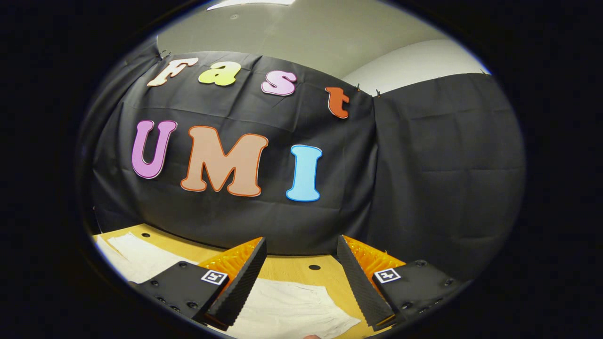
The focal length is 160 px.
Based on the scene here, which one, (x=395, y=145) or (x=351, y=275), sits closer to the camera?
(x=351, y=275)

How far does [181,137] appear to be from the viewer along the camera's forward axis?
477mm

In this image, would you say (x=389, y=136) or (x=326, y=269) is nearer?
(x=326, y=269)

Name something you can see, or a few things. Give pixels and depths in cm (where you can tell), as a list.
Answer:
- black cloth wall (424, 165): 64.3 cm
- trousers (292, 310)

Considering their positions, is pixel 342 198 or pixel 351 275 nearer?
pixel 351 275

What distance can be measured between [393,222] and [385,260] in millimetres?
844

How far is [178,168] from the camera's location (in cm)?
47.2

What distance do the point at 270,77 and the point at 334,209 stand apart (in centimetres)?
87.6

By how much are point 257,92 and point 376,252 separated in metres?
0.806

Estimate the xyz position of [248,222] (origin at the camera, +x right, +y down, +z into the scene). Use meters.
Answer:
(-0.230, 0.241, 0.582)

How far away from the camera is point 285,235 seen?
0.634 m

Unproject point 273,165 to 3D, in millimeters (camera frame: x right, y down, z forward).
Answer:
(-122, -35, 639)

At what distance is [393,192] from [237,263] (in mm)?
921

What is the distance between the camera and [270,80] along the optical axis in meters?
0.659

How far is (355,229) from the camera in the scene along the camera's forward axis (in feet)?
2.629

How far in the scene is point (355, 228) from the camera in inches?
31.58

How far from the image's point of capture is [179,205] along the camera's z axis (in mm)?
475

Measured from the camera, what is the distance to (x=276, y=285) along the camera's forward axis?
0.419 m
